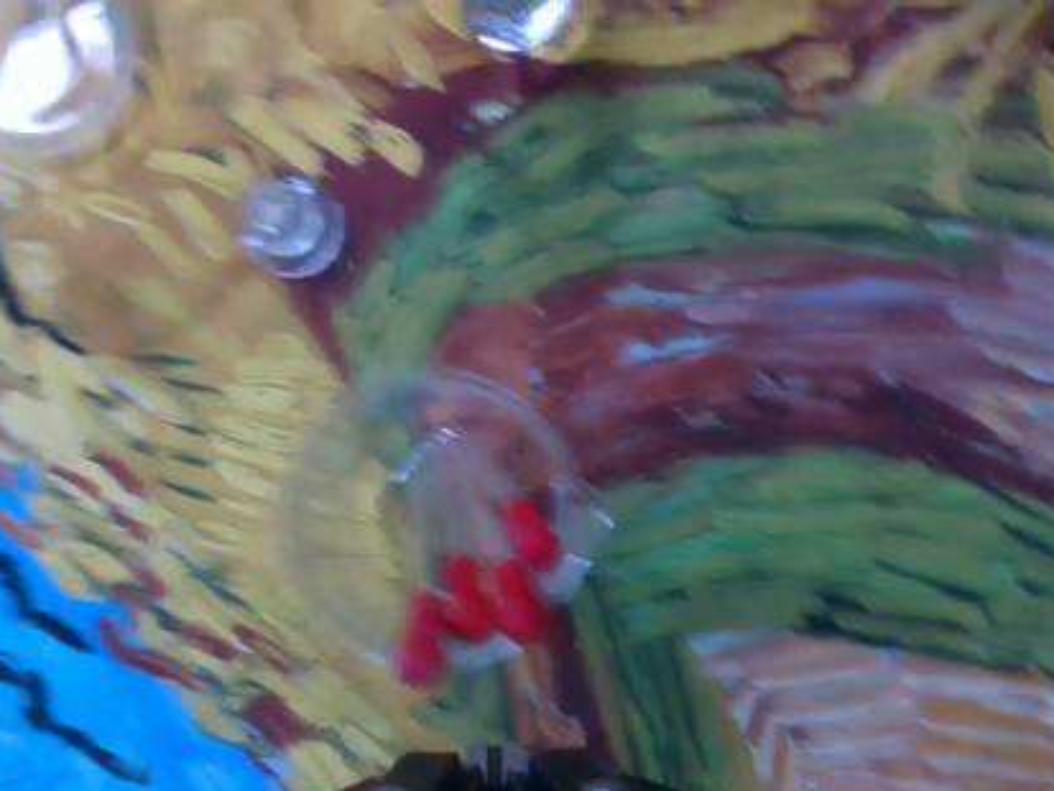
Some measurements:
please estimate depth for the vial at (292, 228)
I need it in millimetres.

I'd estimate 433 millimetres.

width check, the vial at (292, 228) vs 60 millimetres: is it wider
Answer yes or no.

no

